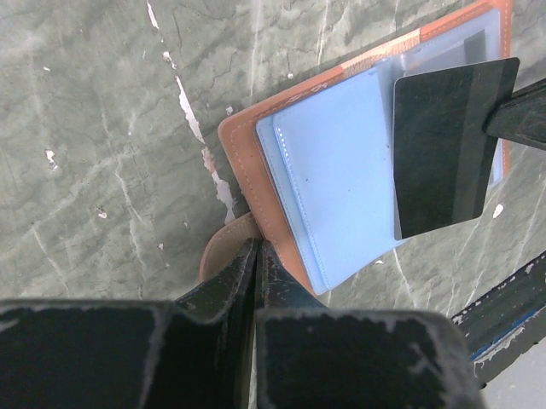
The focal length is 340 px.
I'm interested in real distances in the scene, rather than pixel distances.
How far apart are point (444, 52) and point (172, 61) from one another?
4.80 inches

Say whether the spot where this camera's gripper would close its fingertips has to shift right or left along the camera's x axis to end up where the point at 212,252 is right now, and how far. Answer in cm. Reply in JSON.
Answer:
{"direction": "left", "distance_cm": 2.7}

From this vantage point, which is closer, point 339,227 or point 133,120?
point 133,120

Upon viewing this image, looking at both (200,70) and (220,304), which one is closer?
(220,304)

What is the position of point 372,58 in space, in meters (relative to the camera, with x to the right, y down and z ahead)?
(0.044, -0.065, 0.144)

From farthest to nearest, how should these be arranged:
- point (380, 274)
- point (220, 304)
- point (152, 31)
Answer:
1. point (380, 274)
2. point (152, 31)
3. point (220, 304)

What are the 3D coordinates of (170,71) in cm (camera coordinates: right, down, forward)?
(-3.5, -4.7, 11.5)

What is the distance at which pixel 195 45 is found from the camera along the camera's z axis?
0.116 m

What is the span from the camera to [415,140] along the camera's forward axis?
0.508ft

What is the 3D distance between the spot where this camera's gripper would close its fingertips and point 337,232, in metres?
0.032

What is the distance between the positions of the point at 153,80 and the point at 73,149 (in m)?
0.035

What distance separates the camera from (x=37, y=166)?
10.8 centimetres

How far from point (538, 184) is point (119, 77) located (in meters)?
0.276

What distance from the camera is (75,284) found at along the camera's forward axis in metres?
0.126

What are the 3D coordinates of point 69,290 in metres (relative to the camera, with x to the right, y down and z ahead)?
(-0.077, 0.032, 0.126)

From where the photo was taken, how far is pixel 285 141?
0.431 ft

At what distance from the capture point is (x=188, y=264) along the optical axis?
14.3 centimetres

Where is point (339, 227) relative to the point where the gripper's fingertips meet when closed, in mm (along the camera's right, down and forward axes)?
(30, -9, 9)

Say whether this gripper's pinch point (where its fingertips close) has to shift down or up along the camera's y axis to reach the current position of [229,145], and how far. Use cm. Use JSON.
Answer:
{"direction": "up", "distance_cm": 4.2}

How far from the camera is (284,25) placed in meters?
0.126

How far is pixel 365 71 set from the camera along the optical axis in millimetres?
138

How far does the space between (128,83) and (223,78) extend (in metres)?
0.033

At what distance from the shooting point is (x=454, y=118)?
153mm

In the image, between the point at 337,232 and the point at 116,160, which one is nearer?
the point at 116,160

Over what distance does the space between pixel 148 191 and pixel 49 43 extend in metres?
0.055

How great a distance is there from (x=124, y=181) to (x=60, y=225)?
0.026m

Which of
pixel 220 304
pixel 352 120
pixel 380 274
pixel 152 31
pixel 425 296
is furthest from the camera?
pixel 425 296
